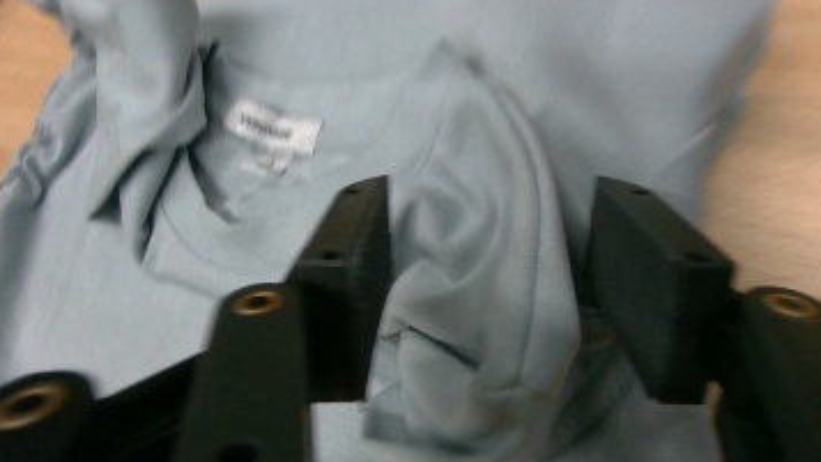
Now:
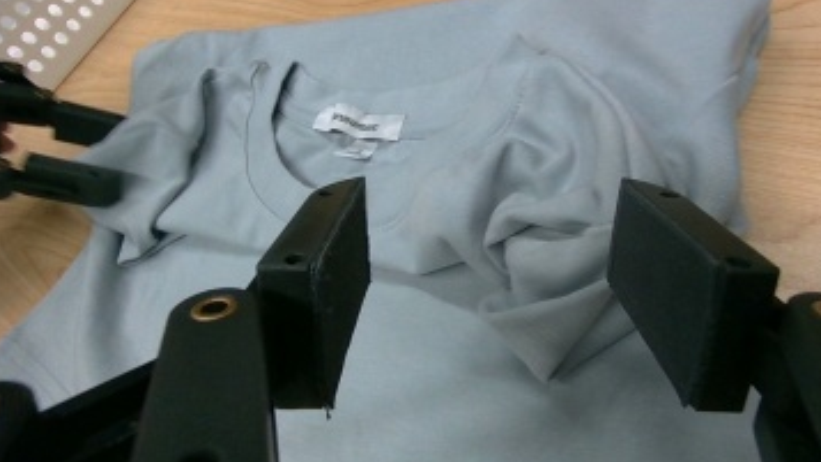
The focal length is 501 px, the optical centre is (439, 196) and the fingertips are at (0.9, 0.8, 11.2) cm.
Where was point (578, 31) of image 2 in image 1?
[520, 36]
